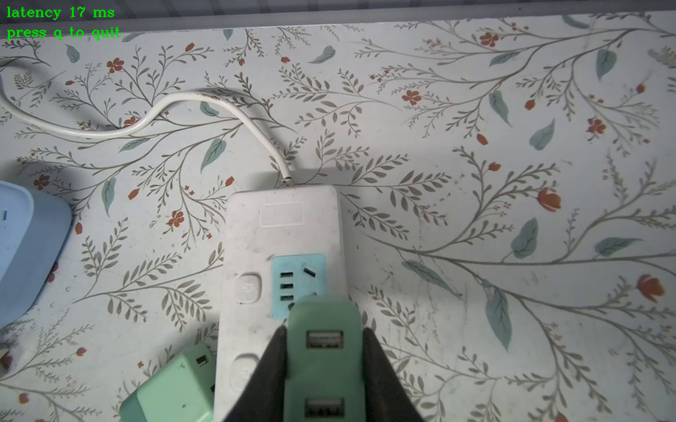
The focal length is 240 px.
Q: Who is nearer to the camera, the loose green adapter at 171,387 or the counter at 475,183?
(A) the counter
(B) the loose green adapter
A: B
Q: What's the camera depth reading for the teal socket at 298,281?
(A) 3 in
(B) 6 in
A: B
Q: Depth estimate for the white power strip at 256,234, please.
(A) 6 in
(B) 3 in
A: A
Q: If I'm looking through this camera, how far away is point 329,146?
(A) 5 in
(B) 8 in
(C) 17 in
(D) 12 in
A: B
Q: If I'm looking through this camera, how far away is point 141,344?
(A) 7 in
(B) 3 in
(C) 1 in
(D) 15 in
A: A
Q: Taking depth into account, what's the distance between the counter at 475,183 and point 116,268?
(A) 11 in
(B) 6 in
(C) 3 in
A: A
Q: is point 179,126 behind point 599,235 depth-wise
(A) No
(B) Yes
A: B
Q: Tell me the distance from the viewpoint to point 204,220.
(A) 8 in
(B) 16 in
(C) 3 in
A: A
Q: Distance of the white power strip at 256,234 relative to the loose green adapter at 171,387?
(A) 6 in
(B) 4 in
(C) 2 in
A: B
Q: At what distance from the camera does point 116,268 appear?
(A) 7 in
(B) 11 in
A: A
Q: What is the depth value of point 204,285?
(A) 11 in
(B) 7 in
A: B
